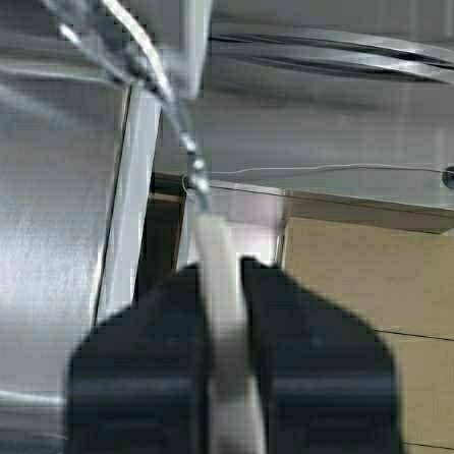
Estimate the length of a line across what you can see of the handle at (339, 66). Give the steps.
True size ≈ 7.0 cm
Edge pixels: (338, 76), (341, 50)
Apparent size = √((341 − 338)² + (76 − 50)²) = 26 px
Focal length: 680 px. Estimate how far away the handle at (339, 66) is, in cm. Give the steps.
Depth = focal length × true size ÷ apparent size = 680 × 7.0 ÷ 26 = 183.1 cm
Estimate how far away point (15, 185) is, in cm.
68.5
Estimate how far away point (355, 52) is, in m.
1.817
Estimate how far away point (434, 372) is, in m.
2.124
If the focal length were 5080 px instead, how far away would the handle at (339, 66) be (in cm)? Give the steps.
Depth = focal length × true size ÷ apparent size = 5080 × 7.0 ÷ 26 = 1367.7 cm
